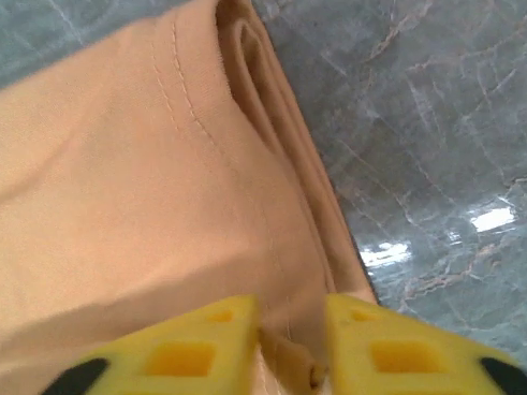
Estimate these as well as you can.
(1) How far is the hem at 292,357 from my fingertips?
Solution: Something like 1.7 centimeters.
